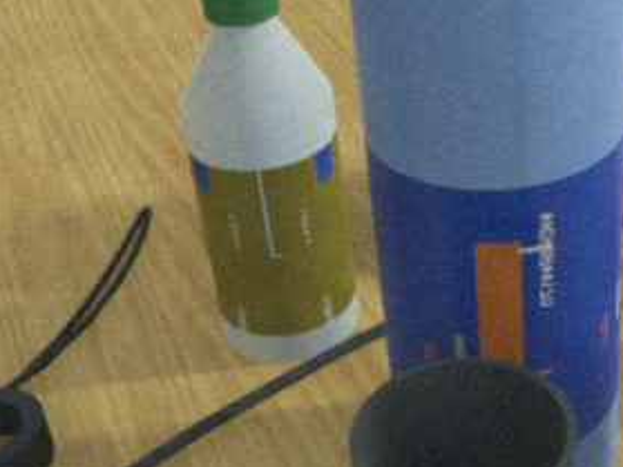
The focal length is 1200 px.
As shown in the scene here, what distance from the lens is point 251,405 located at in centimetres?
52.5

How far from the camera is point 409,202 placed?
1.246ft

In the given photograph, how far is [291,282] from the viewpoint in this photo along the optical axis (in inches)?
20.69

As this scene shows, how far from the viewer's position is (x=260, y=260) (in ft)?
1.70

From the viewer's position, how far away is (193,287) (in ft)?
1.99

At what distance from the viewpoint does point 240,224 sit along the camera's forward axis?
51.1 centimetres

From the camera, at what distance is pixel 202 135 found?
494 mm
